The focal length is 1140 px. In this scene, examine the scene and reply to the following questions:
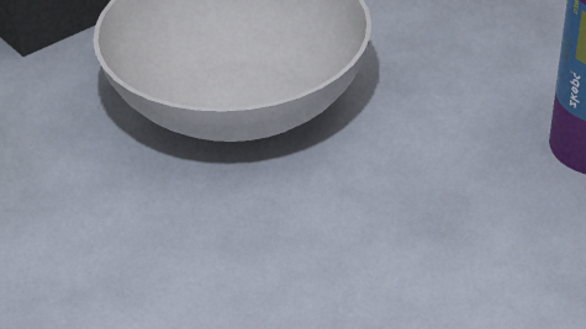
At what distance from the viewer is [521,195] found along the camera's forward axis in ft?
2.18

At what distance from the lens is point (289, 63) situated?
0.77 m

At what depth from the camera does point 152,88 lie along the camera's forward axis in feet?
2.43

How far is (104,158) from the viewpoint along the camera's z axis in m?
0.71

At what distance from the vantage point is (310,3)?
0.77 m

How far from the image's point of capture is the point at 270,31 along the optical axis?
2.558 feet

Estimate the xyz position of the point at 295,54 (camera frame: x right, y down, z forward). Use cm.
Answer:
(0.2, -7.4, 76.8)

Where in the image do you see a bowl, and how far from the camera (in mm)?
(233,44), 780 mm

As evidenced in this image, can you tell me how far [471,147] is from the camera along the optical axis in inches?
27.57

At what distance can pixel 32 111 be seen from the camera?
2.449 feet

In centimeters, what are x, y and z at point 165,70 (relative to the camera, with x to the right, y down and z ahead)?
(-8.3, -6.1, 75.7)
